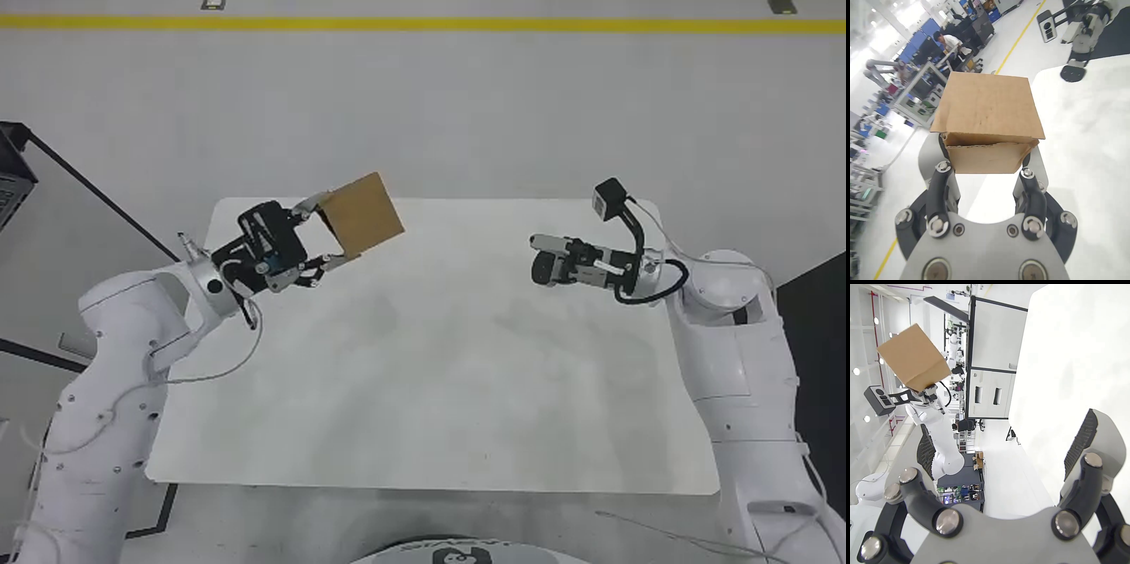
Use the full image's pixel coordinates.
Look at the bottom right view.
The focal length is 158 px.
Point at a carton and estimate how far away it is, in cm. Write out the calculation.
Location: (913, 357)
Opposite edges: (896, 374), (934, 345)
Span in the image = sqrt((934 - 896)^2 + (374 - 345)^2) = 48 px
Actual span: about 7.8 cm
Depth = focal length * actual span / span in the image = 158 * 7.8 / 48 = 25.7 cm
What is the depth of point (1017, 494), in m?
2.498
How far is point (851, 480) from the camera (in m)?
4.484
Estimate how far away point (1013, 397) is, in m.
0.794
